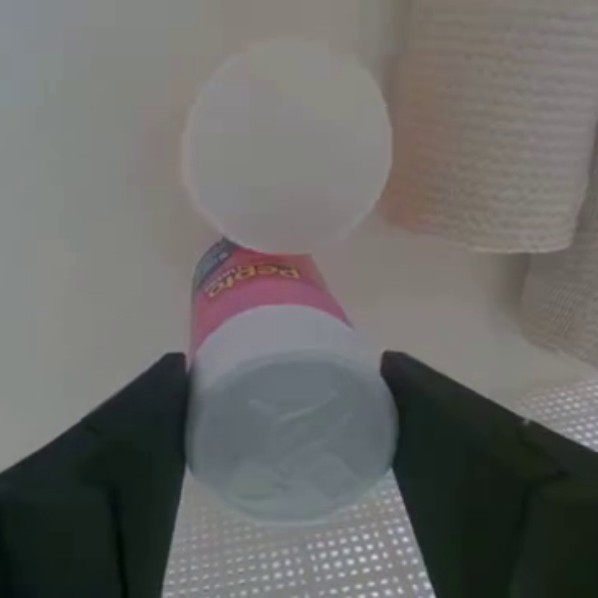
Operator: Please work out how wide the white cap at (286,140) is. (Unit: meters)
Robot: Probably around 0.040 meters.
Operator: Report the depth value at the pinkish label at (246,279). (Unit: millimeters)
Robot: The depth is 110 millimeters.
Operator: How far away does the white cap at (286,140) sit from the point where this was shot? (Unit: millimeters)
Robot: That's 101 millimeters.
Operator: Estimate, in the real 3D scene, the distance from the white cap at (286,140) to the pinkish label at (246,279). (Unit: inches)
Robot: About 1.1 inches.
